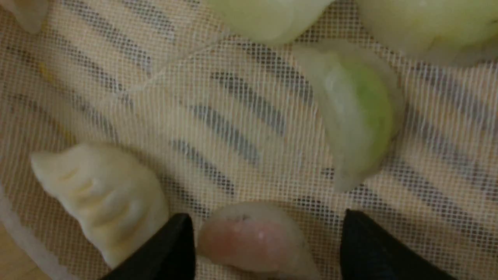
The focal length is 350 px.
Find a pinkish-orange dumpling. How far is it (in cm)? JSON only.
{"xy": [251, 239], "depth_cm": 11.5}
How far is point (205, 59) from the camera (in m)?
0.119
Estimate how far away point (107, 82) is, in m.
0.126
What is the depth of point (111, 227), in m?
0.112
